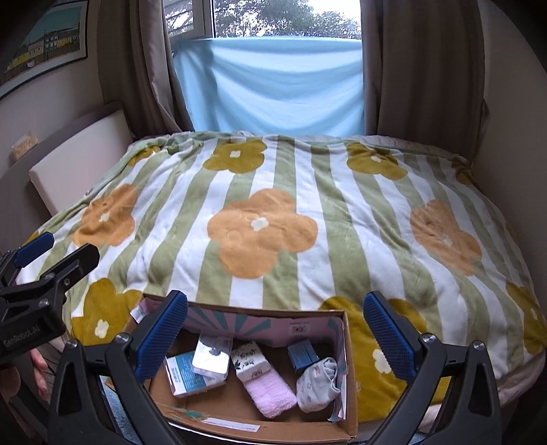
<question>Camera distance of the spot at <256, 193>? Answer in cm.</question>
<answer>Around 60.5cm</answer>
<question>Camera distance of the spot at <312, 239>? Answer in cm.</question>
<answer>Around 45.6cm</answer>
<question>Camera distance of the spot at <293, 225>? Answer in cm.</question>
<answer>Around 49.9cm</answer>
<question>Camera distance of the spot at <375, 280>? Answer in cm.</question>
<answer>Around 35.6cm</answer>
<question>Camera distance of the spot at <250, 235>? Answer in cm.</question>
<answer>Around 49.1cm</answer>
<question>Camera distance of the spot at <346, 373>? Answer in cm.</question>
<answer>Around 18.7cm</answer>
